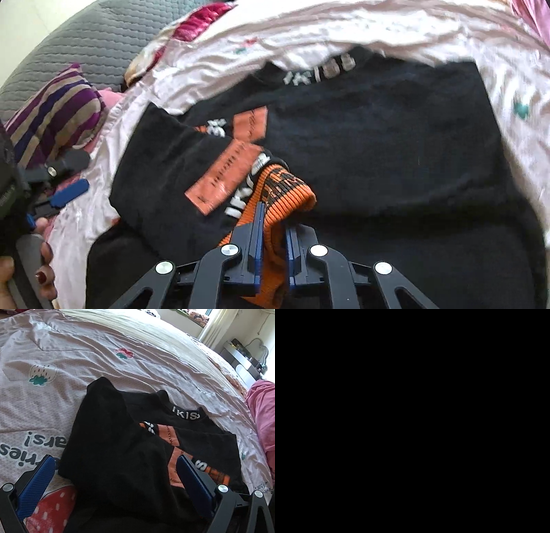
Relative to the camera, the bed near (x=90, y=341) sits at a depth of 38.7 cm.
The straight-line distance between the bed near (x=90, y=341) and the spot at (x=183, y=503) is 46.0 cm.
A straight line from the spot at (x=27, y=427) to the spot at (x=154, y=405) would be 24.6 cm long.
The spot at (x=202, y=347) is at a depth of 125.6 cm.
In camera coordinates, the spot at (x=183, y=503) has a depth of 19.1 cm.
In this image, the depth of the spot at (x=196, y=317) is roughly 217.2 cm.
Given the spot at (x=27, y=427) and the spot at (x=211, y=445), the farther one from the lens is the spot at (x=211, y=445).
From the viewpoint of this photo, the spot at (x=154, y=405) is 32.1 cm away.
